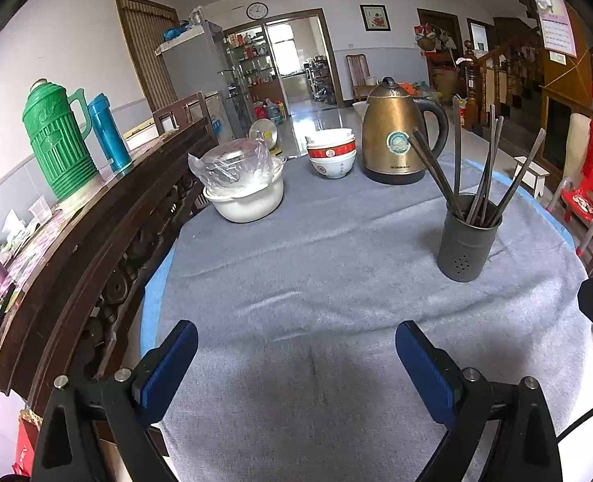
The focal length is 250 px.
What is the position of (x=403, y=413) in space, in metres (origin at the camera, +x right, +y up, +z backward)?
(0.112, -0.175, -0.191)

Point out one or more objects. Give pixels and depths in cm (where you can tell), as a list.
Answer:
- dark wooden sideboard [94, 227]: 32.1 cm
- green thermos [58, 138]
- gold electric kettle [396, 138]: 44.9 cm
- dark grey metal utensil holder [467, 239]: 24.7 cm
- plastic-covered bowl [243, 182]: 45.1 cm
- grey tablecloth [295, 267]: 38.9 cm

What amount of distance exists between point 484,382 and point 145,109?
8.675ft

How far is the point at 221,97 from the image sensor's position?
7.647ft

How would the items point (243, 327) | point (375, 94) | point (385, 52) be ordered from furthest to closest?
1. point (385, 52)
2. point (375, 94)
3. point (243, 327)

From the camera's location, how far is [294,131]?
3.258 m

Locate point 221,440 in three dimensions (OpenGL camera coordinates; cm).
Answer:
(-8.4, -22.2, -20.1)

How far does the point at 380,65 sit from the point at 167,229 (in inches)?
183.58

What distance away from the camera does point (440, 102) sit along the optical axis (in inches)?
132.56

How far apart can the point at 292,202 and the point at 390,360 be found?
391mm

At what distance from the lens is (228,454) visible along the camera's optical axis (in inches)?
7.32

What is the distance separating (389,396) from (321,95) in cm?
515.3

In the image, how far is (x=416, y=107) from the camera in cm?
43.3

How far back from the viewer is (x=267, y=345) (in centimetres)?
29.2

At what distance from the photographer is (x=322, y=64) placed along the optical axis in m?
3.843

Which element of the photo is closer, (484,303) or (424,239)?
(484,303)

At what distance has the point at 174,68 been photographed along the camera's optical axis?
2066 millimetres

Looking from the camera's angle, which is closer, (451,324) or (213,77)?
(451,324)
